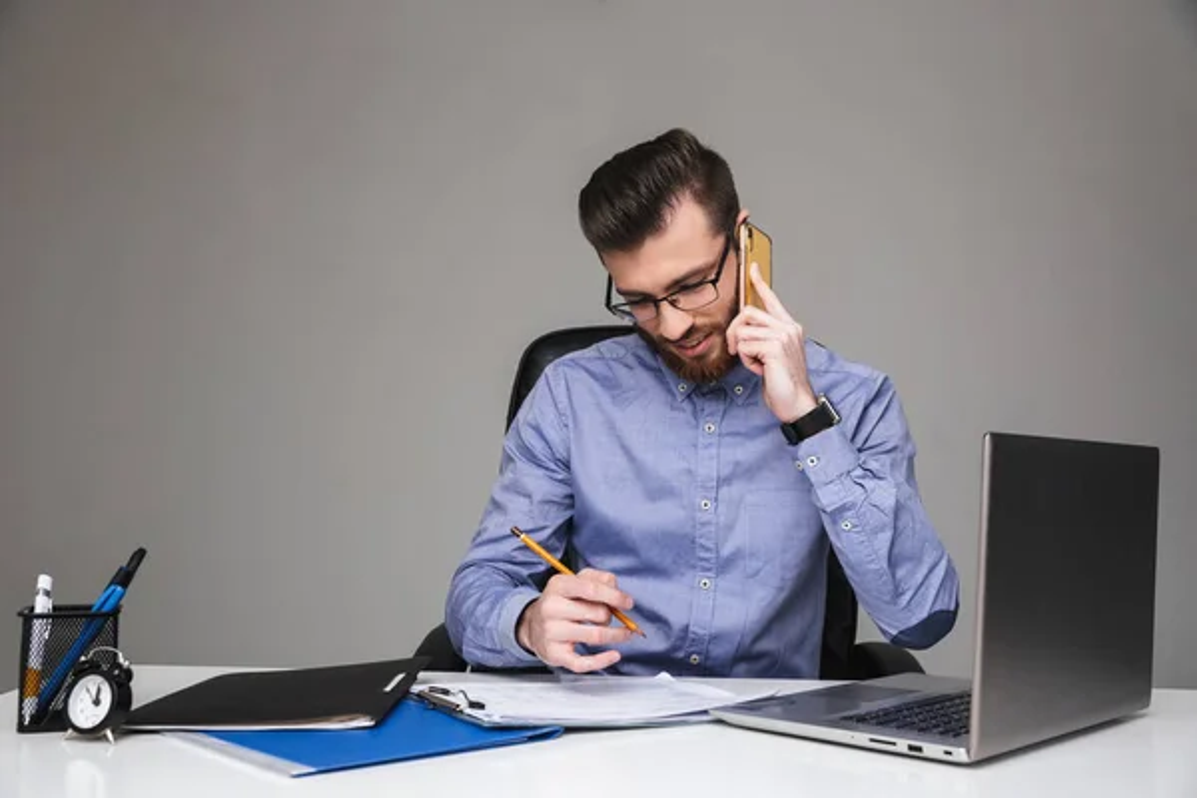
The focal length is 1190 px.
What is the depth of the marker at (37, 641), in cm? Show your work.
Edge pixels: (44, 574), (27, 724)
Actual size parallel to the image plane ≈ 14.4 cm
Size in the image = √((44 - 27)² + (724 - 574)²) = 151 px
Distance = focal length × actual size / size in the image = 1190 × 14.4 / 151 = 113.5 cm
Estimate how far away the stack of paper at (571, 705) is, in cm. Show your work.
Edge pixels: (410, 691), (777, 691)
Actual size parallel to the image plane ≈ 37.6 cm
Size in the image = 777 - 410 = 367 px
Distance = focal length × actual size / size in the image = 1190 × 37.6 / 367 = 121.9 cm
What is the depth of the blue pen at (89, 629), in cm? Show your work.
Edge pixels: (143, 547), (29, 721)
Actual size parallel to the image plane ≈ 20.6 cm
Size in the image = √((143 - 29)² + (721 - 547)²) = 208 px
Distance = focal length × actual size / size in the image = 1190 × 20.6 / 208 = 117.9 cm
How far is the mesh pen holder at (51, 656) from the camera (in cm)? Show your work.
Edge pixels: (65, 604), (65, 729)
Actual size parallel to the image plane ≈ 12.1 cm
Size in the image = 729 - 604 = 125 px
Distance = focal length × actual size / size in the image = 1190 × 12.1 / 125 = 115.2 cm
